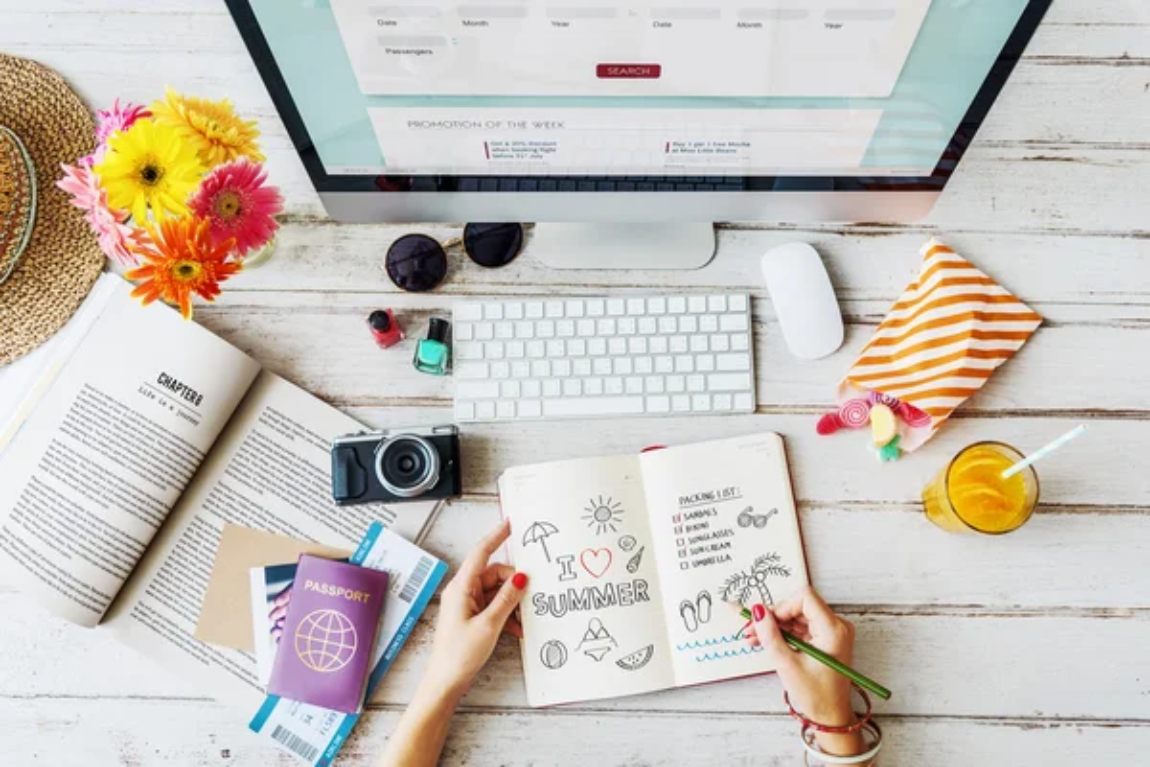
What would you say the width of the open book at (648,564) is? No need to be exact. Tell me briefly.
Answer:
Close to 1 ft.
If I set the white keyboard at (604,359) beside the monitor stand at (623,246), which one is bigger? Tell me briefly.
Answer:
The white keyboard is physically larger.
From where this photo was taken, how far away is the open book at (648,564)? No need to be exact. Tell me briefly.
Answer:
About 4 ft from the camera.
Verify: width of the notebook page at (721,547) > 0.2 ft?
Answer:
yes
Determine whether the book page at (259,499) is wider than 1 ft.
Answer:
no
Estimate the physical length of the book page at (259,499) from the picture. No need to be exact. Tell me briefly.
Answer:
Approximately 1 ft.
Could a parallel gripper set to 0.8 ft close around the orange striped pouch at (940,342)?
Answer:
yes
